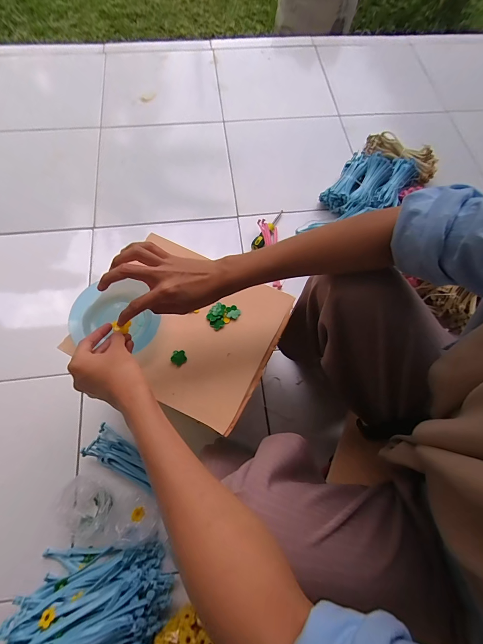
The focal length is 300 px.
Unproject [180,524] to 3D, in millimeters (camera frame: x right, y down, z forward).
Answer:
(-43, 144, 212)

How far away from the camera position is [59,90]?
1.025m

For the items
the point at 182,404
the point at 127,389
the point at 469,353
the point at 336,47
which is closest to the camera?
the point at 469,353

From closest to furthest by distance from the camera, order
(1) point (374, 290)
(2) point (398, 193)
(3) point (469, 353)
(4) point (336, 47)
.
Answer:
(3) point (469, 353)
(1) point (374, 290)
(2) point (398, 193)
(4) point (336, 47)

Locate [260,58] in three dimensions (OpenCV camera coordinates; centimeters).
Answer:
(6.9, -94.9, 107.5)

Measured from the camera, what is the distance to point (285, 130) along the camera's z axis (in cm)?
98.5

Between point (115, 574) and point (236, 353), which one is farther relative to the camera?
point (115, 574)

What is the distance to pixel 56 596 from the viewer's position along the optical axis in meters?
0.464

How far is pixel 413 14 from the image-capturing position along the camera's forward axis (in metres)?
1.533

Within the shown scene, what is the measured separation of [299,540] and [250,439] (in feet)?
1.645

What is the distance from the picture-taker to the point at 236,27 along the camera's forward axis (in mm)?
1547

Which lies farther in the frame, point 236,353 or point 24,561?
point 24,561

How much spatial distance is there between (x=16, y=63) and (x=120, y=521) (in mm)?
1376

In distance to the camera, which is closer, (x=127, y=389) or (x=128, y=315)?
(x=127, y=389)

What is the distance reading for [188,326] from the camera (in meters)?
0.462

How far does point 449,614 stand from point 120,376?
15.96 inches

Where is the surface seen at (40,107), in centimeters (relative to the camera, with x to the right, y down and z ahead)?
(-69.1, -73.9, 102.5)

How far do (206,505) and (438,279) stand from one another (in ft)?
0.936

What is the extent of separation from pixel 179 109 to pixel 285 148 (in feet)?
1.624

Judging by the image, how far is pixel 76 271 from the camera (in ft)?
2.696

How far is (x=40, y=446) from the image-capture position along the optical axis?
2.070ft

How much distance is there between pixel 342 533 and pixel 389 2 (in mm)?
2243

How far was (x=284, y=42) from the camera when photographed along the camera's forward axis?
3.510 feet
